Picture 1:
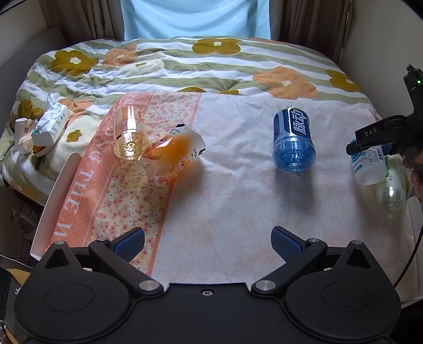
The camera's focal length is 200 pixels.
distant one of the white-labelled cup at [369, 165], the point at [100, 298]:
the white-labelled cup at [369, 165]
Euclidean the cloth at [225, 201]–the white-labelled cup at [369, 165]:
24 centimeters
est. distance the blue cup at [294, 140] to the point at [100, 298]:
27 centimeters
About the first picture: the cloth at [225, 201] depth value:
27 centimeters
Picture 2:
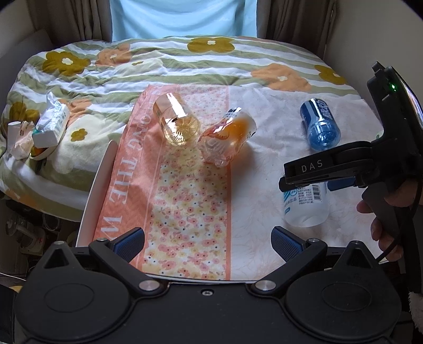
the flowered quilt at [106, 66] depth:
85 centimeters
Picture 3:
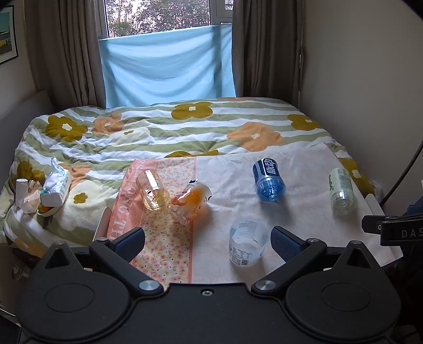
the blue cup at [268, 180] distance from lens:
40 centimeters
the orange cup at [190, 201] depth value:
37 centimeters
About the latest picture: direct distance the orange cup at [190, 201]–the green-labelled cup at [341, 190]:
33 centimeters
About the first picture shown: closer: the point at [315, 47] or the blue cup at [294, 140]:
the blue cup at [294, 140]
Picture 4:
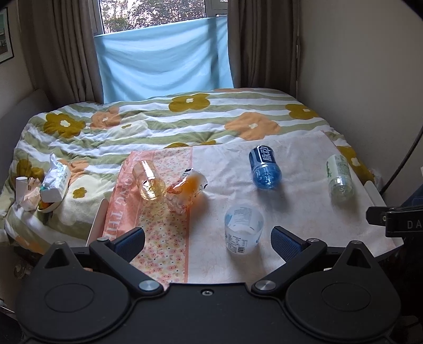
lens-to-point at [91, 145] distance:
98 centimeters
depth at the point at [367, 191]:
38 centimeters
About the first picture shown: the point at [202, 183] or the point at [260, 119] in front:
the point at [202, 183]
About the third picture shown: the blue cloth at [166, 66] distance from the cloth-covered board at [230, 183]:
138 centimeters
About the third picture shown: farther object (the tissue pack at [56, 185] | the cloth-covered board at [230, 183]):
the tissue pack
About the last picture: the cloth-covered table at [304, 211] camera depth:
38 centimeters
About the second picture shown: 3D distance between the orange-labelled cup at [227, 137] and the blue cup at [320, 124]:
17 centimeters
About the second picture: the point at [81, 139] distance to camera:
56 centimeters
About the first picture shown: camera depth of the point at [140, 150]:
30 centimeters
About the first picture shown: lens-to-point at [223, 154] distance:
31 centimeters
